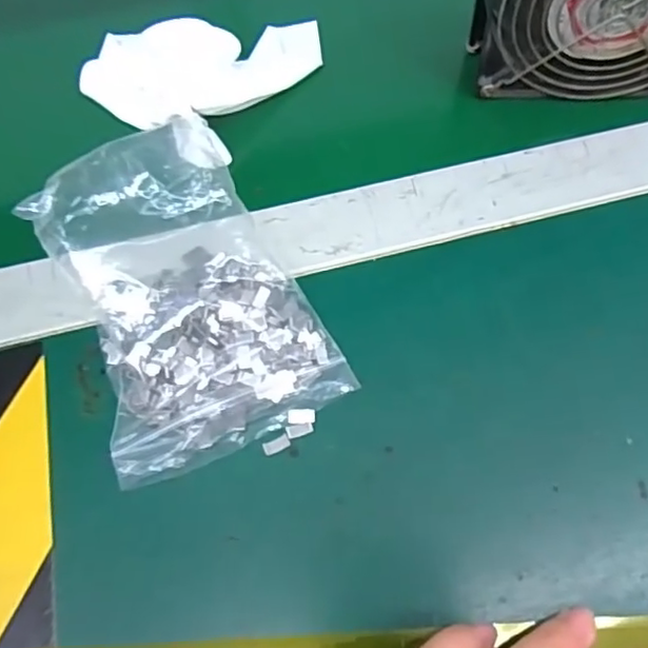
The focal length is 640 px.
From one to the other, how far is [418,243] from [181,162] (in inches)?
4.47

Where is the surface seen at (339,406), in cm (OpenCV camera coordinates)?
(0.7, 3.4, 26.7)

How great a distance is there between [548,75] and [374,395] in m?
0.196

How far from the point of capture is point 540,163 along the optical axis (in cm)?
31.4

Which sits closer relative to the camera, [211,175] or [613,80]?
[211,175]

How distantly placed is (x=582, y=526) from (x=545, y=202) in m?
0.148

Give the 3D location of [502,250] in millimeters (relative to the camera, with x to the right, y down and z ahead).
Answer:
(83, -34, 294)

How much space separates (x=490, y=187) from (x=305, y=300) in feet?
0.362

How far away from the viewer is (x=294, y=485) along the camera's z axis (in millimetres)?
254

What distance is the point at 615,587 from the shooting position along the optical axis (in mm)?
234

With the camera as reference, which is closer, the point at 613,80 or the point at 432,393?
the point at 432,393

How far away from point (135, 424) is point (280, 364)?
0.062 metres

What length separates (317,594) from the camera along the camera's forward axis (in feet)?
0.778

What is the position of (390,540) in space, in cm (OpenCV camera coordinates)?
(2.5, 8.1, 24.5)

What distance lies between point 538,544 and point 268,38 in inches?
11.79

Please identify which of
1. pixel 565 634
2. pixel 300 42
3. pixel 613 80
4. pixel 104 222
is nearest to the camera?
pixel 565 634

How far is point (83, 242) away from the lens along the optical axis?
0.960ft

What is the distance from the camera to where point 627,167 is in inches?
12.26

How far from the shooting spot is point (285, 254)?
0.972ft

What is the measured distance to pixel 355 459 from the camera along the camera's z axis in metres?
0.257

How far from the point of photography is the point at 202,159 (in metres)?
0.291

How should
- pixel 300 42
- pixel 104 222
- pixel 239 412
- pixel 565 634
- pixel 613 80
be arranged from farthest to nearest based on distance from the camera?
pixel 300 42 → pixel 613 80 → pixel 104 222 → pixel 239 412 → pixel 565 634

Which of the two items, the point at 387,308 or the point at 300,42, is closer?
the point at 387,308
